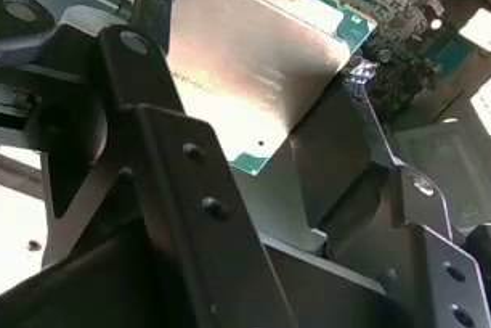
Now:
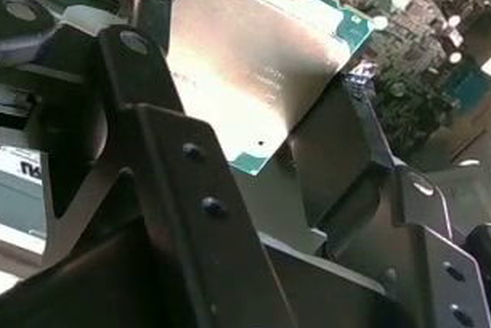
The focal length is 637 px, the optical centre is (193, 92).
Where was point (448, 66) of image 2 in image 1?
[430, 34]
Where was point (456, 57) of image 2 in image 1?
[437, 23]
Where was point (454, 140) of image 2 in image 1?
[436, 101]
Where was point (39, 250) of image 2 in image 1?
hidden
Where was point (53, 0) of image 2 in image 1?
out of view
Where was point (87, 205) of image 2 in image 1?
on the gripper
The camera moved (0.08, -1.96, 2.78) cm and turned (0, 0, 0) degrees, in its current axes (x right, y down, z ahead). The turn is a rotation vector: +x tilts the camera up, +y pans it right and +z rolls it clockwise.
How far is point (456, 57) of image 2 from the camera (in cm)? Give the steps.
In image 1: (437, 23)
Lens distortion: small
Corrected for the turn = (437, 23) rotated by (0, 0, 0) degrees = (437, 23)
Disparity in y = 23 - 57 = -34 px
Pixels from centre = 23 - 92 = -69 px
Depth = (focal length * move down - pixels from centre * move ahead) / disparity = (637 * (-1.96) - (-69) * 2.78) / (-34) = (-1248.52 - (-191.82)) / (-34) = -1056.7 / (-34) = 31.1 cm
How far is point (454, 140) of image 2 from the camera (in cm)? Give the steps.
In image 1: (436, 101)
Lens distortion: small
Corrected for the turn = (436, 101) rotated by (0, 0, 0) degrees = (436, 101)
Disparity in y = 101 - 140 = -39 px
Pixels from centre = 101 - 92 = 9 px
Depth = (focal length * move down - pixels from centre * move ahead) / disparity = (637 * (-1.96) - 9 * 2.78) / (-39) = (-1248.52 - 25.02) / (-39) = -1273.54 / (-39) = 32.7 cm
